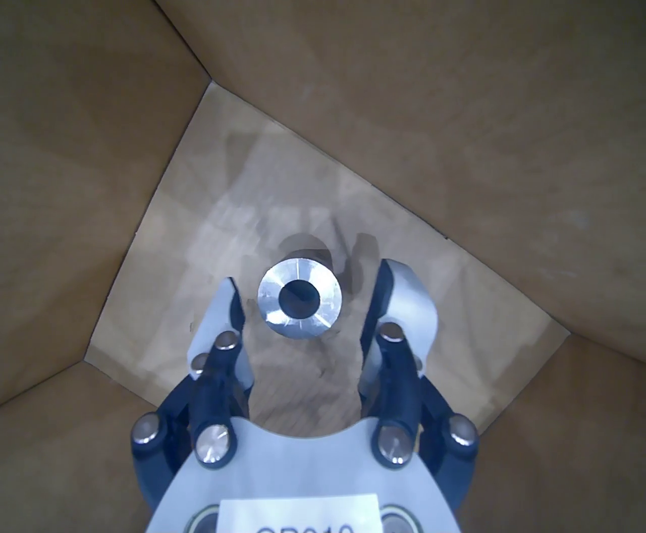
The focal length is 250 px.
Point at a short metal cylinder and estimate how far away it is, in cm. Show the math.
Pixel: (299, 293)
Edges: (260, 312), (337, 281)
Size in the image = sqrt((337 - 260)^2 + (312 - 281)^2) = 83 px
Actual size ≈ 3.8 cm
Depth = focal length * actual size / size in the image = 250 * 3.8 / 83 = 11.4 cm
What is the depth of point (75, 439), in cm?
13.6
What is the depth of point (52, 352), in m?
0.147
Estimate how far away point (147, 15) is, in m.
0.085
